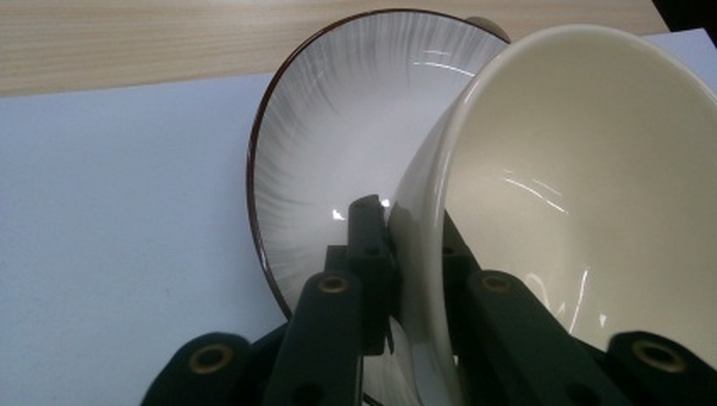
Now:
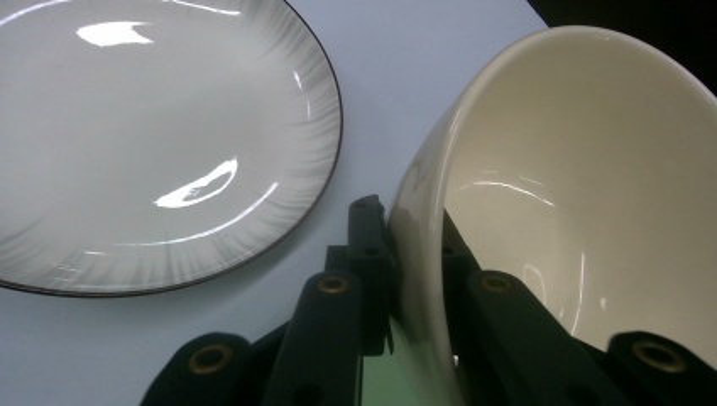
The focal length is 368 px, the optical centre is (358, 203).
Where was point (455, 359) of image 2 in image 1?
on the gripper
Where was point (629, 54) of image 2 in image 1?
moved
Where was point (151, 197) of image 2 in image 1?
hidden
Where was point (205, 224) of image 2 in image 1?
hidden
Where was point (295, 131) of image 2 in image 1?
hidden
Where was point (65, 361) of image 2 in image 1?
out of view
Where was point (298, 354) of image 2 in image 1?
on the gripper
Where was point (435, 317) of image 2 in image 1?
on the gripper
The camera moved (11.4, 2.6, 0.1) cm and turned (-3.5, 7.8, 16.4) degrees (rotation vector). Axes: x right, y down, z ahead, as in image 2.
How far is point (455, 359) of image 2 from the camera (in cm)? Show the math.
Same point in image 1: it moves with the camera, so can't triangulate
Estimated depth ≈ 6.7 cm
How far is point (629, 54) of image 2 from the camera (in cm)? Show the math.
Same point in image 1: it moved, so can't triangulate
Estimated depth ≈ 8.8 cm
